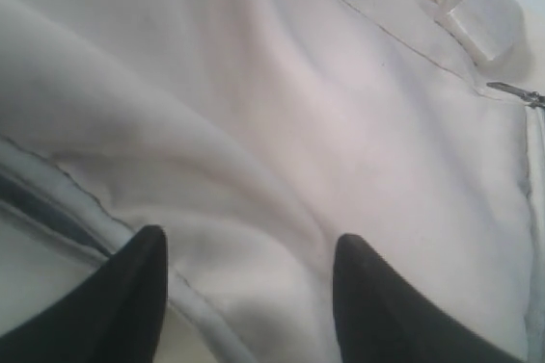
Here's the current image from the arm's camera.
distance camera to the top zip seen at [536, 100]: 254 mm
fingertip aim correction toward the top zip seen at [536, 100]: Right: 152 mm, then up: 3 mm
